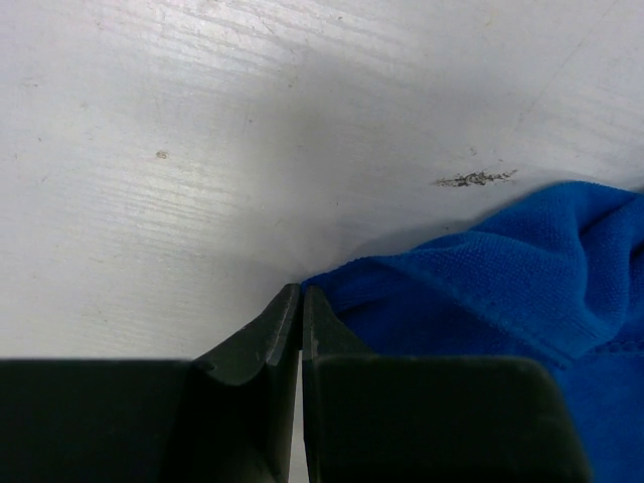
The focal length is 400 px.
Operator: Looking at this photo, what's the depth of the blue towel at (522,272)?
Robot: Approximately 12.5 cm.
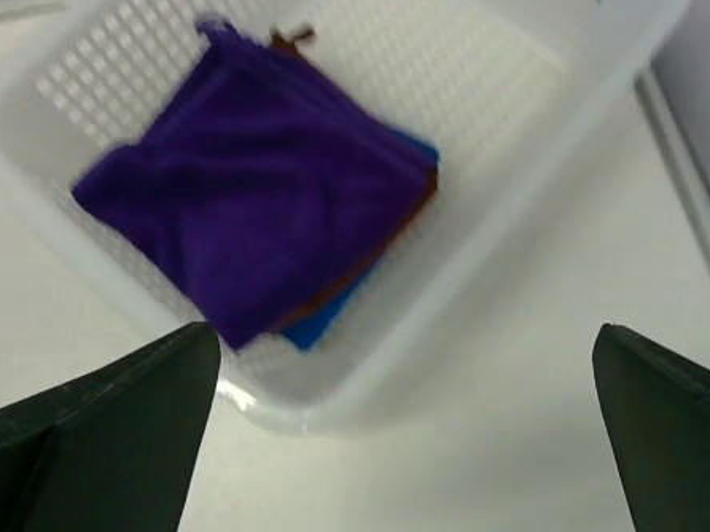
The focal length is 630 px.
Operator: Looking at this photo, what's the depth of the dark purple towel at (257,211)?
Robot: Approximately 35.0 cm.
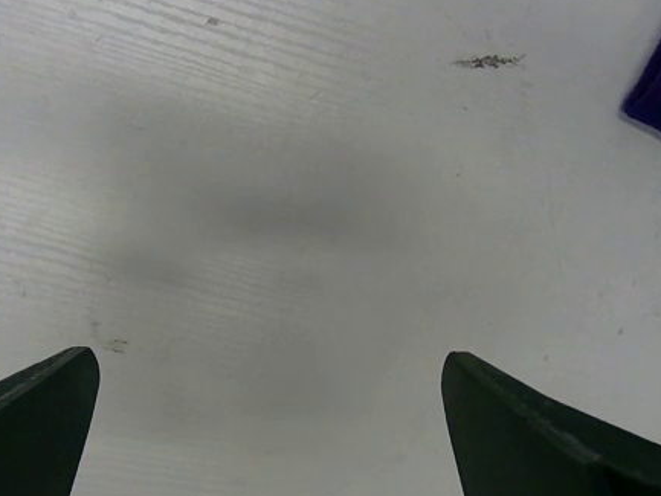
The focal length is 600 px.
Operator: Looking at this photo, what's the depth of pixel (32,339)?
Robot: Approximately 23.0 cm.
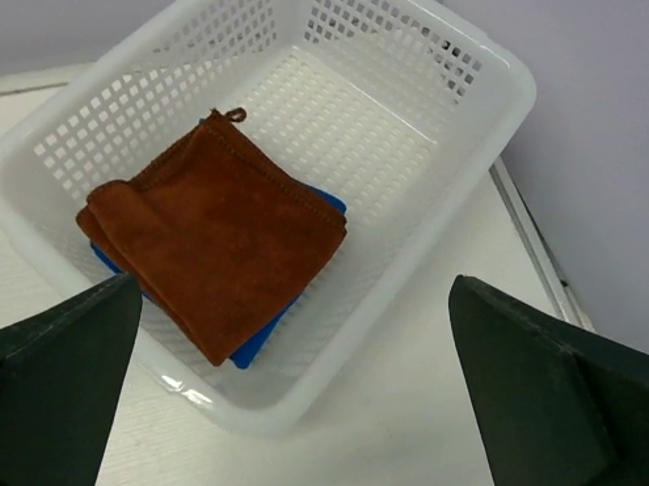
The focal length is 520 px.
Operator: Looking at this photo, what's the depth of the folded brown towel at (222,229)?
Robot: Approximately 37.5 cm.
